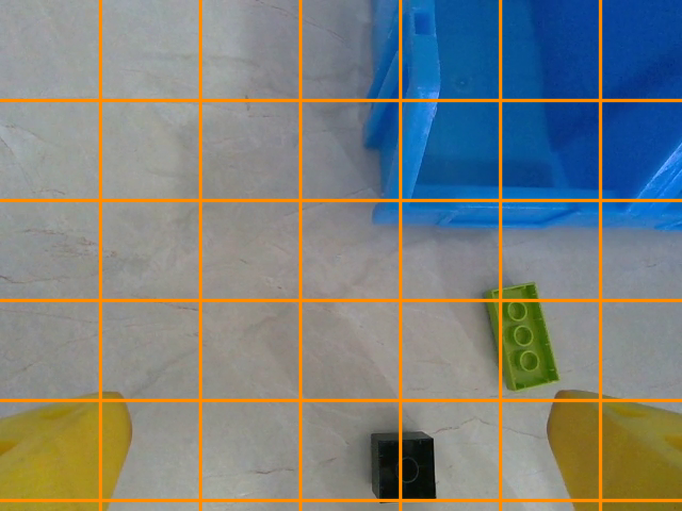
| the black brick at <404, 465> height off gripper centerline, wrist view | 131 mm down |
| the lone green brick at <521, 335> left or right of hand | right |
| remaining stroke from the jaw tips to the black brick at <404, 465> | 87 mm |
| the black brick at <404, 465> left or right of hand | right |
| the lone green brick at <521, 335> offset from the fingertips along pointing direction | 149 mm |
